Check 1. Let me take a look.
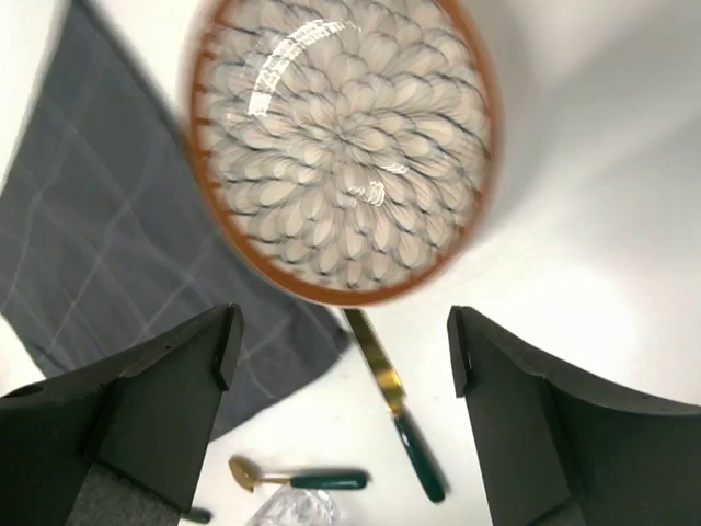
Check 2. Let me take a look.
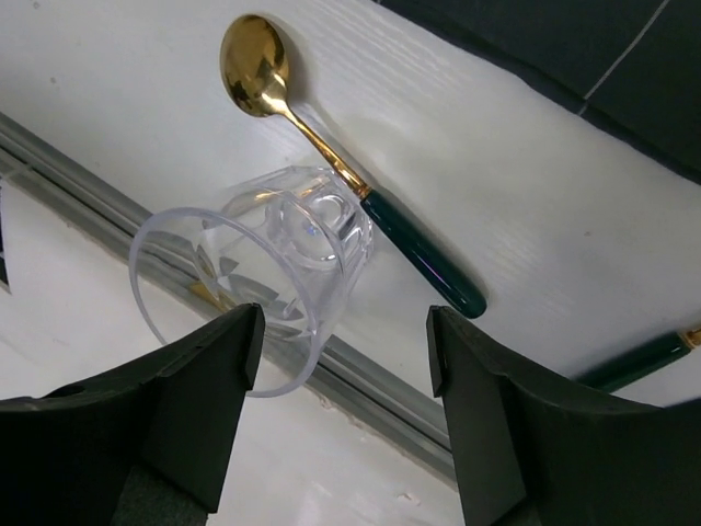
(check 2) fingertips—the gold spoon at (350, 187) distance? 8 cm
